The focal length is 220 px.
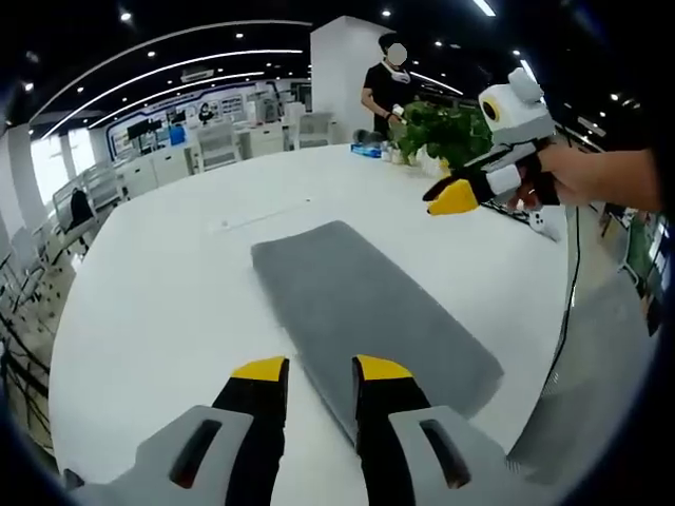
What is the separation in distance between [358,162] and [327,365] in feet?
2.607

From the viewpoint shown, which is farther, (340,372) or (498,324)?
(498,324)

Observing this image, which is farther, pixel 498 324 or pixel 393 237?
pixel 393 237

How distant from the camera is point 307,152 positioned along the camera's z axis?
1002 mm

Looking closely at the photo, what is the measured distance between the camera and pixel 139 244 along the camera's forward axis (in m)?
0.401

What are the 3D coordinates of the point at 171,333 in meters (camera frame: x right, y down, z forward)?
(-0.215, 0.102, 0.233)

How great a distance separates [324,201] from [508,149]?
425 millimetres

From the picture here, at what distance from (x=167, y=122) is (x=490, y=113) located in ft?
21.451

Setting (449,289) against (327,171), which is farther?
(327,171)

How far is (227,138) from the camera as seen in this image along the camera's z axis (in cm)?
216.2

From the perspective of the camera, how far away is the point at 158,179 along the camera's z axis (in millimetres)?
1945

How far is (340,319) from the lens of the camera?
26.9 cm

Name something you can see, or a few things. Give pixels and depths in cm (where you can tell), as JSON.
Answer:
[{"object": "grey towel", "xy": [369, 306], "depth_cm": 28.6}, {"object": "white table", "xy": [159, 284], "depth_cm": 30.2}, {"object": "person", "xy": [390, 84], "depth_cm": 127.7}, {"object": "potted plant", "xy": [448, 132], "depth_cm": 57.8}, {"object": "black cable", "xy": [574, 281]}]

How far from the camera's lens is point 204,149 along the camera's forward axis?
6.832ft

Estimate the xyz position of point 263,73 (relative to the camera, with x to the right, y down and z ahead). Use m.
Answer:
(-1.780, -4.821, 4.155)

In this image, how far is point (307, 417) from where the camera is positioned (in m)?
0.173

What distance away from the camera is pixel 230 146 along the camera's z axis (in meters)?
2.215

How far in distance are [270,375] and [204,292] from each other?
268 mm
